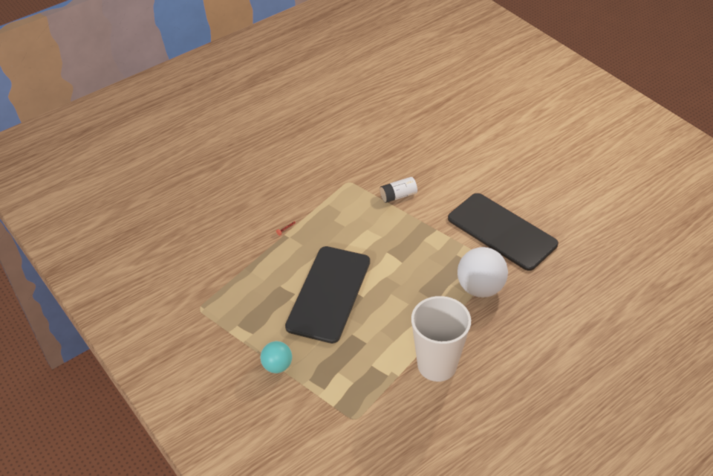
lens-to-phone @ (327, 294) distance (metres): 1.2
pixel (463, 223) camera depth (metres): 1.3
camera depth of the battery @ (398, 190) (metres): 1.3
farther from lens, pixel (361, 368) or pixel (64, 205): pixel (64, 205)
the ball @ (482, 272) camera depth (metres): 1.2
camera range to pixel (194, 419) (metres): 1.1
